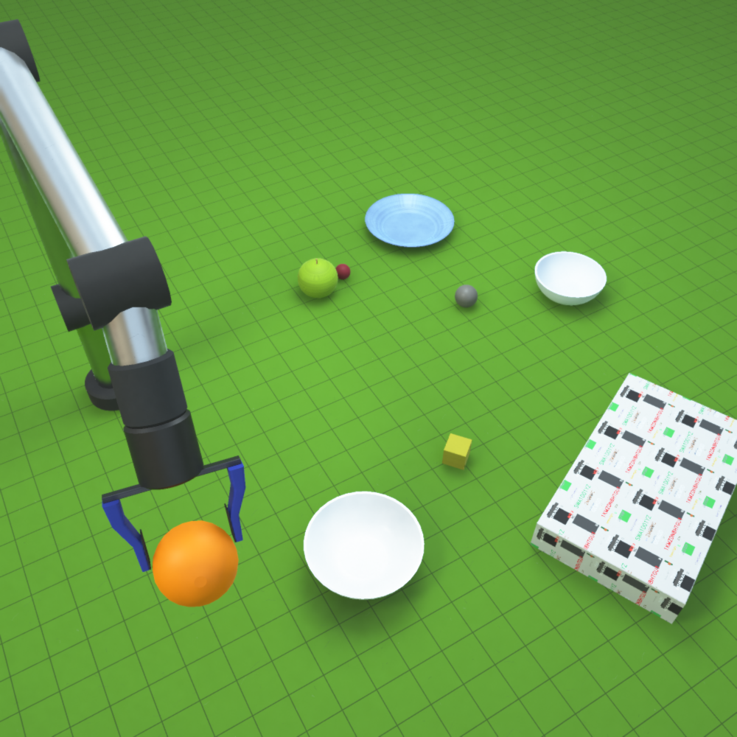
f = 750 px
Give the depth of the ball seen at 343,271 relative to the camera. (Unit: meters)
1.349 metres
Give me the difference in range between the plate seen at 409,219 and the box seen at 645,497, the first being farther. (Unit: meters)
0.498 metres
Would the point at 610,394 be farther from the viewpoint than the point at 609,461? Return a boolean.
True
From the camera, how far is the cube seen at 456,451, in meters?
1.067 metres
